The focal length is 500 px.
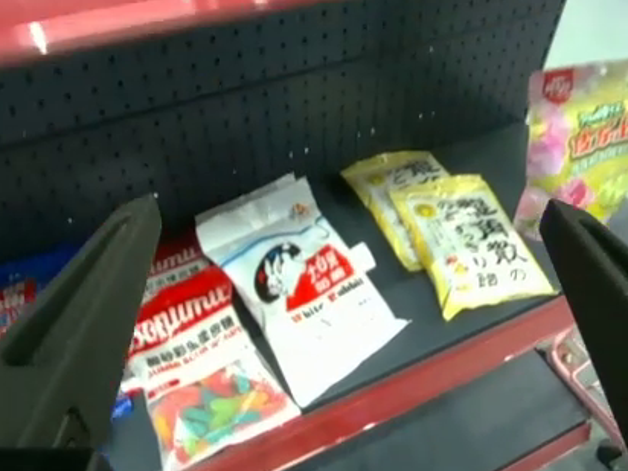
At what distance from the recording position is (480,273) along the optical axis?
1.783 feet

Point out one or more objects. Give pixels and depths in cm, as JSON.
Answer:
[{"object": "candy bags", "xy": [304, 284], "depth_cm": 51.4}]

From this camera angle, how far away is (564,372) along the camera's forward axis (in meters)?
0.885

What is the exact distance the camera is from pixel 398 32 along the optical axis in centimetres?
59.1

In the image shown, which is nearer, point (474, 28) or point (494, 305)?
point (494, 305)

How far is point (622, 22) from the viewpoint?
2.504 m

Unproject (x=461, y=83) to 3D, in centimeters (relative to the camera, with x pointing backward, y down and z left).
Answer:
(-68.2, -20.8, -20.1)

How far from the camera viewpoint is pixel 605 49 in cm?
231.7

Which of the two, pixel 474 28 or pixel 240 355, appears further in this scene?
pixel 474 28

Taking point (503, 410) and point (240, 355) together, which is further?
point (503, 410)

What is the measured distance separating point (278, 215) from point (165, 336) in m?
0.182

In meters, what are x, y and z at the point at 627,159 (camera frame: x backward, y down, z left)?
(-0.560, -0.086, -0.353)

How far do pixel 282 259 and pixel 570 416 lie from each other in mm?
654

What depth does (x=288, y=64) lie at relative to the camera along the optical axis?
558 mm

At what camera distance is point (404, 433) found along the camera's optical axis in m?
0.842

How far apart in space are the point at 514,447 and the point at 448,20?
0.679 meters

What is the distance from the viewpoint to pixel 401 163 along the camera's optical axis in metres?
0.681

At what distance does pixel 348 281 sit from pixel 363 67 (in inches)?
10.35
